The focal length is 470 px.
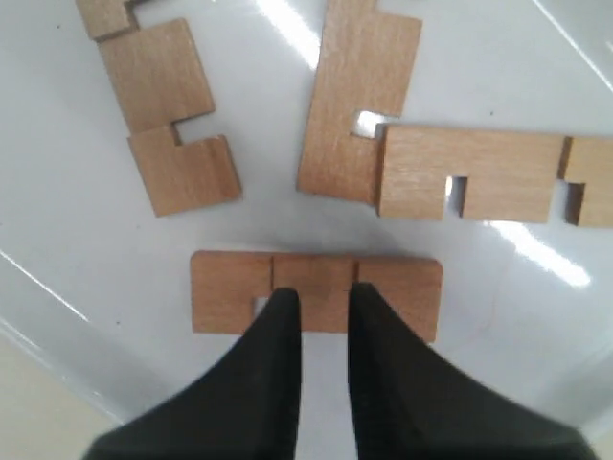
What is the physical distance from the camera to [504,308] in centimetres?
15.0

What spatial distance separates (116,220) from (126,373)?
52 millimetres

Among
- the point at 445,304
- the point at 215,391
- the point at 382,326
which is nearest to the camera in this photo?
the point at 215,391

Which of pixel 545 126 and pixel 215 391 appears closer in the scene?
pixel 215 391

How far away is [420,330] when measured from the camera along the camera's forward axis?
147 mm

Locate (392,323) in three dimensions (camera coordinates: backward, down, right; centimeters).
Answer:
(-9.5, 2.2, 1.7)

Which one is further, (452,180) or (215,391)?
(452,180)

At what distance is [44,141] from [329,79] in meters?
0.085

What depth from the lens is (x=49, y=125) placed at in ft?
0.453

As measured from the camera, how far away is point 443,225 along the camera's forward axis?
14.4 cm

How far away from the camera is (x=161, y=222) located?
14.5 centimetres

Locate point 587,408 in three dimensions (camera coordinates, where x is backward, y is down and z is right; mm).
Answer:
(-151, 63, 90)

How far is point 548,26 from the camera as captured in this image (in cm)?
13.0

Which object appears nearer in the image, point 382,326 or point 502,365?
point 382,326

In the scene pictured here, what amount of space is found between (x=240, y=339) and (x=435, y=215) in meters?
0.069

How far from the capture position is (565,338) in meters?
0.153

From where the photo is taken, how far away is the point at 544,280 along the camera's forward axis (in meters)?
0.148

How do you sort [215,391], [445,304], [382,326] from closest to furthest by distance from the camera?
[215,391], [382,326], [445,304]

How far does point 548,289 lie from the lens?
14.8cm

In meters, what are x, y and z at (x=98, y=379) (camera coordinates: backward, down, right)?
(-0.155, 0.054, -0.067)

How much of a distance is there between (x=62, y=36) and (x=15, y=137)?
0.107ft

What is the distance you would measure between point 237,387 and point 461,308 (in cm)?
9.9

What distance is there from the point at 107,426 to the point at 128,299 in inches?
2.00
